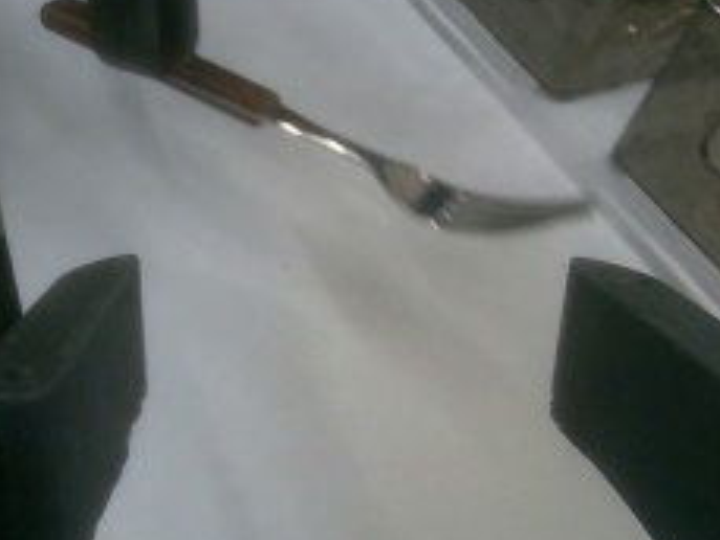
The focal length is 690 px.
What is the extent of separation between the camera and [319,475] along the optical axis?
197 mm

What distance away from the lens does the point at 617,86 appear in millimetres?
344

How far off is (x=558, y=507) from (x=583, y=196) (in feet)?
0.444

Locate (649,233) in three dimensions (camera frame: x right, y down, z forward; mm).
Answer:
(114, -15, 285)

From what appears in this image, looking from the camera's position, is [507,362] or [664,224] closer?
[507,362]

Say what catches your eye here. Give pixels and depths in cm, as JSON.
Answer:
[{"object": "white table", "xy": [284, 397], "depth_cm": 21.0}]

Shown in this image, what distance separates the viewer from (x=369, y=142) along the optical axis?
28.8 centimetres

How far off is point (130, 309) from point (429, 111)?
0.780ft

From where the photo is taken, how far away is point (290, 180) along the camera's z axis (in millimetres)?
266

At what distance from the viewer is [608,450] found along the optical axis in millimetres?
93

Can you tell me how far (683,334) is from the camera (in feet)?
0.271

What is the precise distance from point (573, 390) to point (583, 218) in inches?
7.73

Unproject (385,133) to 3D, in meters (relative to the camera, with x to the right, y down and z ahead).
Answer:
(0.010, -0.058, 0.294)

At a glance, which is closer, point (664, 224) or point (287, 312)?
point (287, 312)

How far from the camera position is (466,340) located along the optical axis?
23.6 centimetres

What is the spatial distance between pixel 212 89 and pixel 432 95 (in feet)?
0.412

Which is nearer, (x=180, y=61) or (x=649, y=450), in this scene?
(x=649, y=450)

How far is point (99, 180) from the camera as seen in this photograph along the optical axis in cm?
24.8
